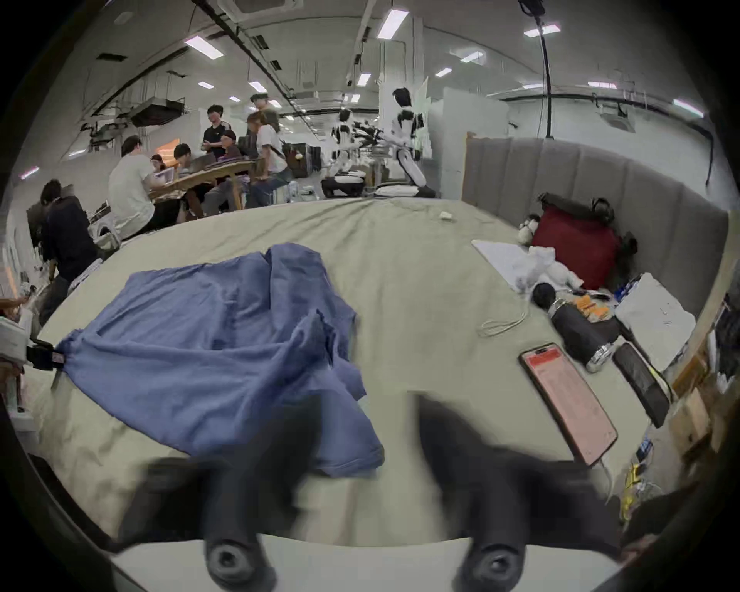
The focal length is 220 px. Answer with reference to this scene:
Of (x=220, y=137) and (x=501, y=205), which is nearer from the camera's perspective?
(x=501, y=205)

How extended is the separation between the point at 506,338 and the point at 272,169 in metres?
2.379

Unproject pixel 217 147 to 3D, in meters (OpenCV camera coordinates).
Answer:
(-1.740, -1.698, 1.706)

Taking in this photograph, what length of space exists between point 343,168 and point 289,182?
177.5 cm

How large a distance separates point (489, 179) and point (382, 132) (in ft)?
5.351

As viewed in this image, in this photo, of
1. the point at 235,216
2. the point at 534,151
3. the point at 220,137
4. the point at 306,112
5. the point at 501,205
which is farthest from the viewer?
the point at 306,112

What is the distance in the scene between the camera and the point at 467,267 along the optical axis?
15.82 inches

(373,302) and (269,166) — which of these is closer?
(373,302)

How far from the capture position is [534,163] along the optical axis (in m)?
0.500

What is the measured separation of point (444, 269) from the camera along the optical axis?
0.390m

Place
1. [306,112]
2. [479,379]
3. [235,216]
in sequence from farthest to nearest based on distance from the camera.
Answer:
1. [306,112]
2. [235,216]
3. [479,379]

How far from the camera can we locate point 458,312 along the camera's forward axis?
0.956ft

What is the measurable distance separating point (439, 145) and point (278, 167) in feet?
7.052

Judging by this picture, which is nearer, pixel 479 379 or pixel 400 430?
pixel 400 430

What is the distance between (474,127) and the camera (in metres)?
2.143

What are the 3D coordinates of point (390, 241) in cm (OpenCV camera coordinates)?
(4.8, -12.8, 50.0)

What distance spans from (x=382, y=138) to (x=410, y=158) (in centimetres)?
43.2

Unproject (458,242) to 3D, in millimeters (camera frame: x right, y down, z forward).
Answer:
(220, -135, 511)

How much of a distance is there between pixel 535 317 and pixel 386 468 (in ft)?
0.992

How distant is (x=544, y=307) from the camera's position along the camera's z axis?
293mm

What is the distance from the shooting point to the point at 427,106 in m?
2.564

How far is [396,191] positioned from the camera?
7.345 ft

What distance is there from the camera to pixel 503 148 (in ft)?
2.037
